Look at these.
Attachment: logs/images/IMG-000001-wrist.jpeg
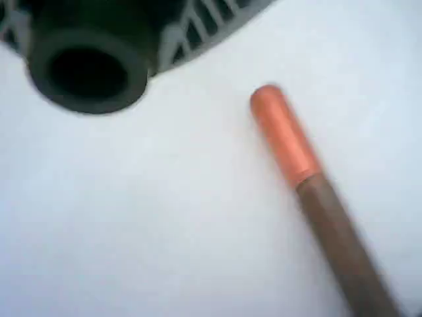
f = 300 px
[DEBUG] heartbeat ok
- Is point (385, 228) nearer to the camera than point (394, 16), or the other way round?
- Point (394, 16).
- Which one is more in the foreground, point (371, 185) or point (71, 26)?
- Point (71, 26).
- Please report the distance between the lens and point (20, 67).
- 0.154 m.
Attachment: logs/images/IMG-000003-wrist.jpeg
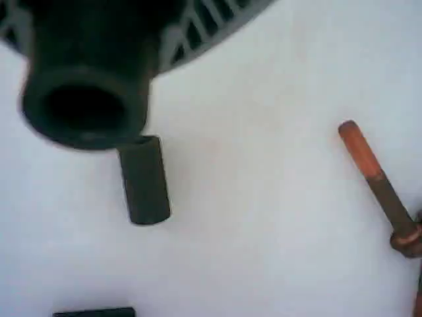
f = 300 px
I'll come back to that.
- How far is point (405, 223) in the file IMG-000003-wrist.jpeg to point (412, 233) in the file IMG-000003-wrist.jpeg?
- 0.009 m.
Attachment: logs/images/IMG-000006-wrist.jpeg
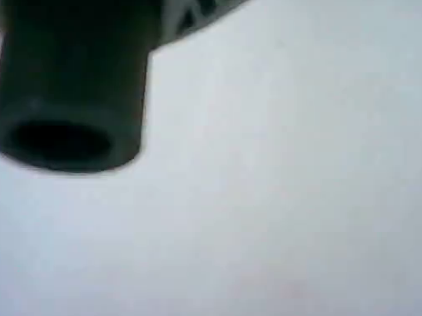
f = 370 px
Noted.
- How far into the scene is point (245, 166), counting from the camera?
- 0.260 m.
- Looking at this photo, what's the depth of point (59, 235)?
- 0.275 m.
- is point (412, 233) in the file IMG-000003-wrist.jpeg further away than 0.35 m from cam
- Nope.
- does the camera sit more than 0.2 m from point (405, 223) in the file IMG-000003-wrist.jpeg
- Yep.
